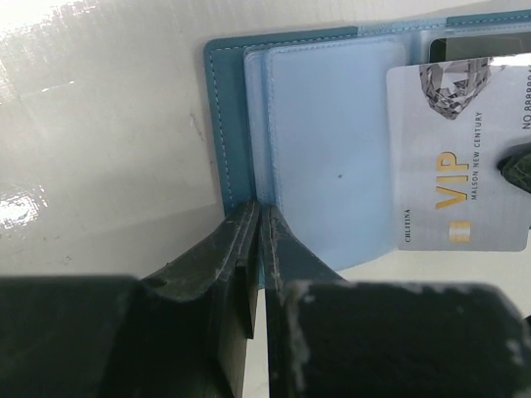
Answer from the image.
- Suppose the sleeved dark card at [494, 45] was the goal and the gripper had been traveling to the right as the camera sees it. Has it stopped short or overshot?
- stopped short
- Treating the picture as a map oriented with south at the top, which is further south: the grey VIP card at [455, 163] or the sleeved dark card at [494, 45]?
- the sleeved dark card
- If the camera swivels sideways, in which direction, right or left, does the sleeved dark card at [494, 45] get centred before it is lost?
- right
